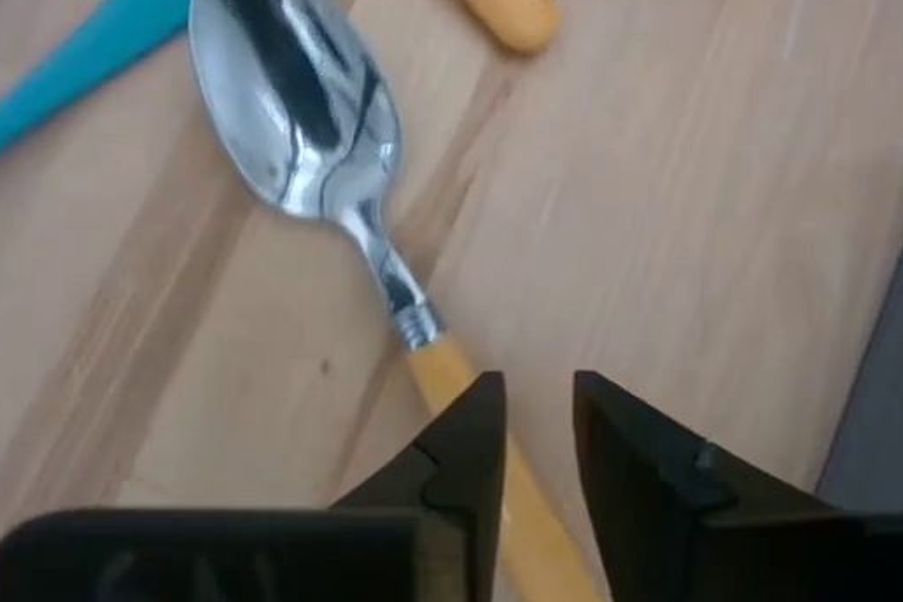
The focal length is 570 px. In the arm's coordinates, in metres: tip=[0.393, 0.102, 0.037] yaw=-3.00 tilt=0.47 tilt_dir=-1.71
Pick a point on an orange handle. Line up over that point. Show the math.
Orange handle: at (443, 375)
Where the gripper would land: (502, 379)
Offset right in the image: about -0.016 m
Offset up in the image: about 0.002 m
Image right, in the arm's axes = (cos(yaw), sin(yaw)) = (cos(-3.00), sin(-3.00)) = (-0.990, -0.141)
Image up, in the arm's axes = (-sin(yaw), cos(yaw)) = (0.141, -0.990)
Move = offset right * image right + offset up * image up = -0.016 * (-0.990, -0.141) + 0.002 * (0.141, -0.990) = (0.016, 0.000) m
New position = tip + move = (0.393, 0.102) + (0.016, 0.000) = (0.409, 0.102) m
Distance to move = sqrt(0.016^2 + 0.000^2) = 0.016 m
Lined up already (within 0.02 m)? 0.016 < 0.02, so yes
